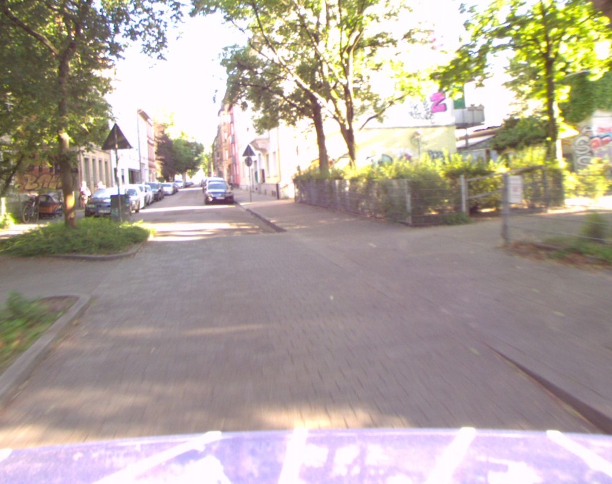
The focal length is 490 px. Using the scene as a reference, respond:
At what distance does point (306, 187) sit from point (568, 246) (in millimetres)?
16159

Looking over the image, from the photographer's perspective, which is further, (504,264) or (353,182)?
(353,182)

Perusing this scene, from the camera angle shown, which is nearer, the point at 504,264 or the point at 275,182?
the point at 504,264

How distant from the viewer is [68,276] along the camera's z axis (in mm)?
8814

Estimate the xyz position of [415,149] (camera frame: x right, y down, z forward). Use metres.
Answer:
(6.87, -5.83, 30.19)

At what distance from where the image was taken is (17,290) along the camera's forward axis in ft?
25.8

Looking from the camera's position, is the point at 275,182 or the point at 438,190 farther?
the point at 275,182

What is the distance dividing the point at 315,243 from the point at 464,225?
352 cm

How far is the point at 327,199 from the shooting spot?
745 inches

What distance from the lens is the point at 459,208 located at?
1181 centimetres

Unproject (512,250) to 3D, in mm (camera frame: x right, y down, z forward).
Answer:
(3302, 99, 7968)

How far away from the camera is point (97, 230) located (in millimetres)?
12003

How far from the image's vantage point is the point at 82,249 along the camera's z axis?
10.6 meters

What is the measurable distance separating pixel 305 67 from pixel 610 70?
567 inches

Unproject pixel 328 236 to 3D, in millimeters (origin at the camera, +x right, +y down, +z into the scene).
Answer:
(584, -191, 12413)

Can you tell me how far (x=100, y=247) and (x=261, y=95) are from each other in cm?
1479

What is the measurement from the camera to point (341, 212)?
17196 mm

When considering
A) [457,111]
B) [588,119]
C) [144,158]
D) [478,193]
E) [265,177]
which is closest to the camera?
[478,193]

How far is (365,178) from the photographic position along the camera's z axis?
48.6ft

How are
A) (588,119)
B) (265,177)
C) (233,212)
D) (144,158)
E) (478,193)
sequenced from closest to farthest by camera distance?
(478,193), (588,119), (233,212), (265,177), (144,158)

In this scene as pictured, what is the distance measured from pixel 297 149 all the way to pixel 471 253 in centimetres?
1723

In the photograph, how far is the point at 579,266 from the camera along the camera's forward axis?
6.48 metres

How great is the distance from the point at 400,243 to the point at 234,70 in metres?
14.1
